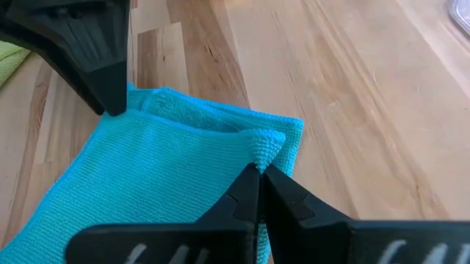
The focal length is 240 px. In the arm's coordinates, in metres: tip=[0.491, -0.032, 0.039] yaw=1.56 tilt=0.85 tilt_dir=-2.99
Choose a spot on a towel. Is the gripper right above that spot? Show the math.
Towel: at (13, 54)
Where the gripper would land: (267, 194)
Gap right in the picture ≈ -0.241 m
Gap up in the picture ≈ 0.142 m
Picture right, in the arm's axes = (cos(yaw), sin(yaw)) = (cos(1.56), sin(1.56)) = (0.011, 1.000)
Picture up, in the arm's axes = (-sin(yaw), cos(yaw)) = (-1.000, 0.011)
Move = gap right × picture right + gap up × picture up = -0.241 × (0.011, 1.000) + 0.142 × (-1.000, 0.011) = (-0.145, -0.239) m
Target = tip + move = (0.491, -0.032) + (-0.145, -0.239) = (0.346, -0.271) m
Distance to move = √((-0.145)² + (-0.239)²) = 0.280 m
Lined up (within 0.02 m)? 0.280 ≥ 0.02, so no
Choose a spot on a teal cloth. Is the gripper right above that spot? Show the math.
Teal cloth: at (165, 155)
Where the gripper would land: (267, 194)
Gap right in the picture ≈ -0.063 m
Gap up in the picture ≈ 0.025 m
Picture right, in the arm's axes = (cos(yaw), sin(yaw)) = (cos(1.56), sin(1.56)) = (0.011, 1.000)
Picture up, in the arm's axes = (-sin(yaw), cos(yaw)) = (-1.000, 0.011)
Move = gap right × picture right + gap up × picture up = -0.063 × (0.011, 1.000) + 0.025 × (-1.000, 0.011) = (-0.026, -0.063) m
Target = tip + move = (0.491, -0.032) + (-0.026, -0.063) = (0.465, -0.095) m
Distance to move = √((-0.026)² + (-0.063)²) = 0.068 m
Lined up (within 0.02 m)? 0.068 ≥ 0.02, so no
